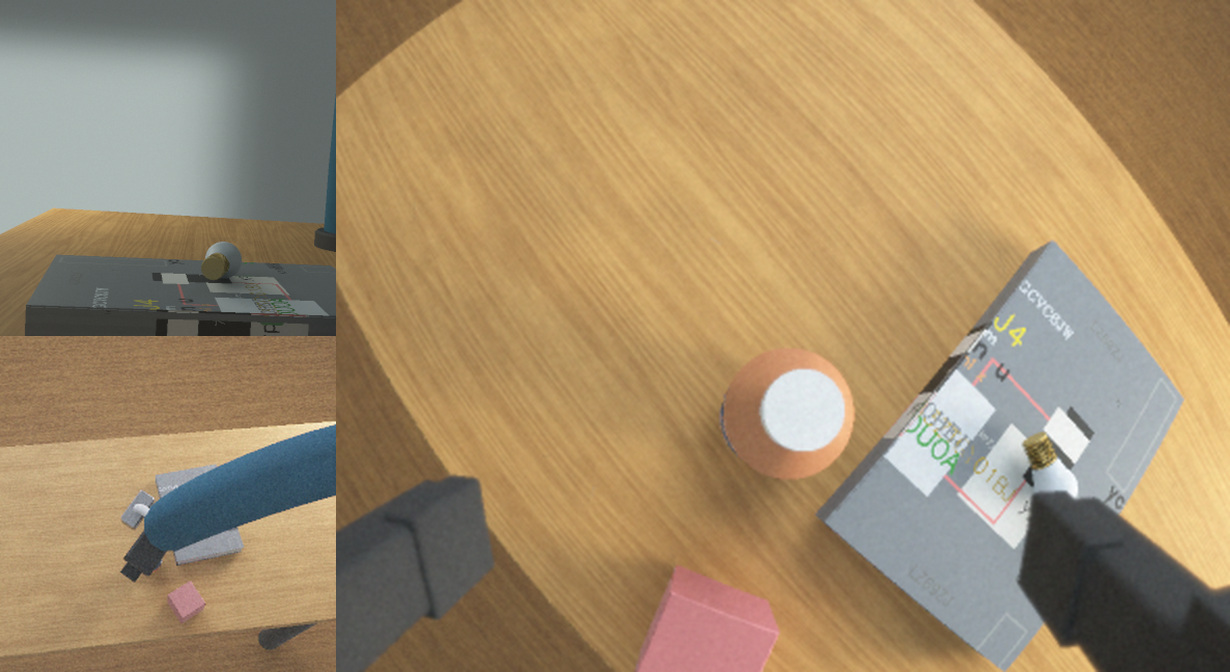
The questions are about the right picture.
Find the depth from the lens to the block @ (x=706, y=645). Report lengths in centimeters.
24.0
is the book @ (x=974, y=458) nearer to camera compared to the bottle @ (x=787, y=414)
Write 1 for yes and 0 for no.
0
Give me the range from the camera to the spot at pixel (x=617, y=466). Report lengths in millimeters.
305
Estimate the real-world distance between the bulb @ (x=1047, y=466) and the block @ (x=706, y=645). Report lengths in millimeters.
209
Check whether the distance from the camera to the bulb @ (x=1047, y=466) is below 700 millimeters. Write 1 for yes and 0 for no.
1
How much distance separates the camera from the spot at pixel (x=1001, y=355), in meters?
0.316
